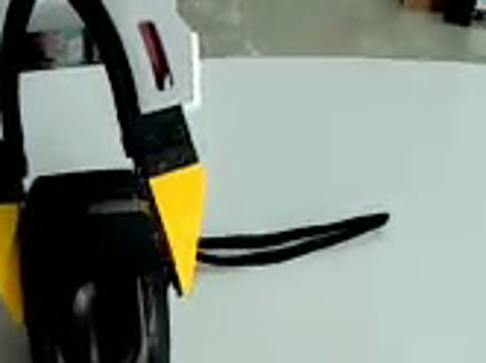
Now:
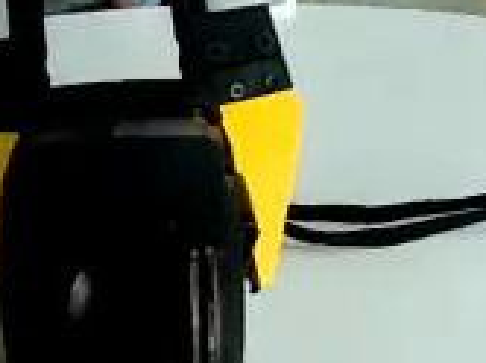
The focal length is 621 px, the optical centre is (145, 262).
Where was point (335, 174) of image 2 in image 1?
[237, 210]
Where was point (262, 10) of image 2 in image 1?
[177, 109]
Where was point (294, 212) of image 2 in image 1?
[202, 244]
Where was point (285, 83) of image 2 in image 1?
[193, 159]
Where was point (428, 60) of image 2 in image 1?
[321, 104]
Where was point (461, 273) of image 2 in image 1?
[332, 280]
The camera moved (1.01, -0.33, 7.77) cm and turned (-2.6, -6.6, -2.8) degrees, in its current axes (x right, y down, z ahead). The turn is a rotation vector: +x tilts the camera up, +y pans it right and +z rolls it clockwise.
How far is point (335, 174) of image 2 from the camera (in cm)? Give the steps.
Same point in image 1: (237, 210)
Lens distortion: too large to triangulate
Depth ≈ 25.8 cm
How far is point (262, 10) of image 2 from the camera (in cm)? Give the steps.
Same point in image 1: (177, 109)
Lens distortion: too large to triangulate
Depth ≈ 14.7 cm
